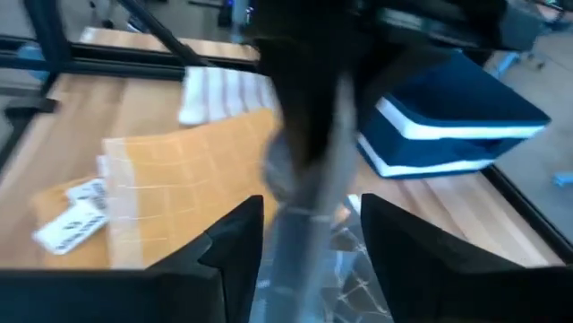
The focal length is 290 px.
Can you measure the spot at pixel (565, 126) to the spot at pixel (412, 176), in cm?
Approximately 319.9 centimeters

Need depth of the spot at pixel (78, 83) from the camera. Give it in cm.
Approximately 46.6 centimeters

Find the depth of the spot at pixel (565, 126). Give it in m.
Approximately 2.610 meters

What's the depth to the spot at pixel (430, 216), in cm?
Approximately 42.8 centimeters

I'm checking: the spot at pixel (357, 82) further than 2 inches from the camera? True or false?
True

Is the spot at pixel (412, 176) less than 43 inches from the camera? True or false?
True

